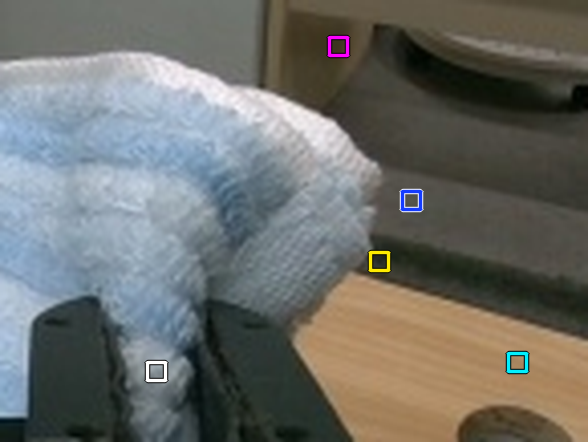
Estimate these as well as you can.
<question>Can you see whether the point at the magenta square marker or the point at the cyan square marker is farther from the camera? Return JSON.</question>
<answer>{"result": "point at the magenta square marker"}</answer>
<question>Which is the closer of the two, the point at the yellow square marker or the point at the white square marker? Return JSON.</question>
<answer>{"result": "point at the white square marker"}</answer>
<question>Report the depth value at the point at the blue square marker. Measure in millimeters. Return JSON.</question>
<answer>{"result_mm": 1629}</answer>
